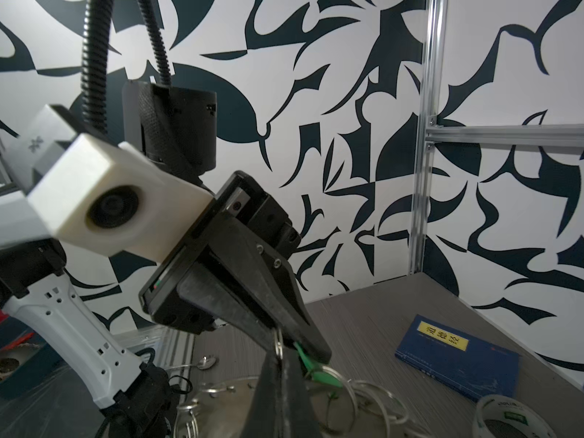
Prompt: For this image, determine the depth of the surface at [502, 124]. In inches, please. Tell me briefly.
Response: From the lens, the surface at [502, 124] is about 21.4 inches away.

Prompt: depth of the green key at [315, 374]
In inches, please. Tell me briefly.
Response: Seen from the camera, the green key at [315, 374] lies at a depth of 4.2 inches.

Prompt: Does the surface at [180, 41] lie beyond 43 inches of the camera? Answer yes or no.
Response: no

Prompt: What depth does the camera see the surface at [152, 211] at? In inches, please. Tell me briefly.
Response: The z-distance from the camera to the surface at [152, 211] is 4.0 inches.

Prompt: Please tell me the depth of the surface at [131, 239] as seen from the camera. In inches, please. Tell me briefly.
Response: Seen from the camera, the surface at [131, 239] lies at a depth of 3.9 inches.

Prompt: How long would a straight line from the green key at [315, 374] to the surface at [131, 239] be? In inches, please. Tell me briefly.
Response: The distance from the green key at [315, 374] to the surface at [131, 239] is 3.8 inches.

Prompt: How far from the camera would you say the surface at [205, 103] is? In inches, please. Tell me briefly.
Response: Looking through the camera, the surface at [205, 103] is about 7.3 inches away.

